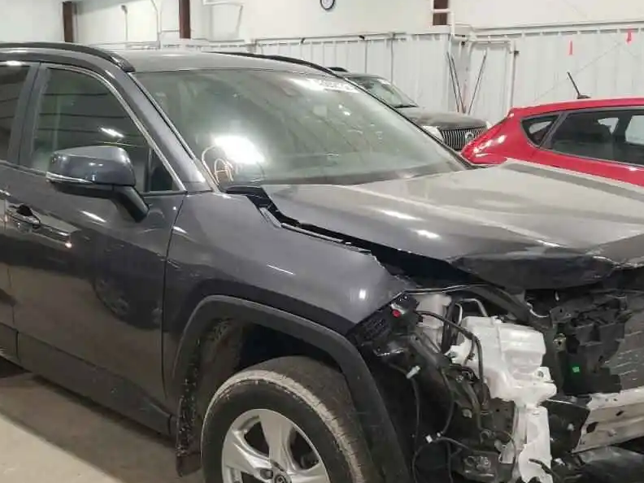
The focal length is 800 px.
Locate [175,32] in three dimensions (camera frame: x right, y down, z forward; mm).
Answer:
(-2974, -4228, 16579)

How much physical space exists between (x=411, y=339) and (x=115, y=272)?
123cm

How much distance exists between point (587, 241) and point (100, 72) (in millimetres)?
1925

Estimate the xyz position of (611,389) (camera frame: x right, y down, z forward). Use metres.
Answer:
(0.82, 0.42, 2.26)

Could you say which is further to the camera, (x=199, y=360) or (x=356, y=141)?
(x=356, y=141)

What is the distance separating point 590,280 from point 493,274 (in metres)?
0.29

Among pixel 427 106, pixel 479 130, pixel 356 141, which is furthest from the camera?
pixel 427 106

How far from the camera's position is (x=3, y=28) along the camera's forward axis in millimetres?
18800

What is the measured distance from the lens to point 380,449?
2121 millimetres

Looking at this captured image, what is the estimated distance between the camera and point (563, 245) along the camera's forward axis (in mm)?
2236

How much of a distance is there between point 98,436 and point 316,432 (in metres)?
1.80

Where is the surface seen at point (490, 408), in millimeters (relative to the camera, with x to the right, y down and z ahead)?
(433, 429, 2033)

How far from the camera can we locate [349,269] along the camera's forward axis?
87.5 inches

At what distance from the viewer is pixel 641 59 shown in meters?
9.05

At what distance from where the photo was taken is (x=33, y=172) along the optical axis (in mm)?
3282

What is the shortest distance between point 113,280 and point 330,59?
32.2ft

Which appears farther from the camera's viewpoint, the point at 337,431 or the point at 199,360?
the point at 199,360

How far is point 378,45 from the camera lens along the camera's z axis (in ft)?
37.5

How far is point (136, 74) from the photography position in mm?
3083

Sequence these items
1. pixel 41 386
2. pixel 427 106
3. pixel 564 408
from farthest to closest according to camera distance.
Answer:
pixel 427 106
pixel 41 386
pixel 564 408

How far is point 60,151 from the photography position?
2843 millimetres

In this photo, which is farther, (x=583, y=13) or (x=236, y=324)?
(x=583, y=13)

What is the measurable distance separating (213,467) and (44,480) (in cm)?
106
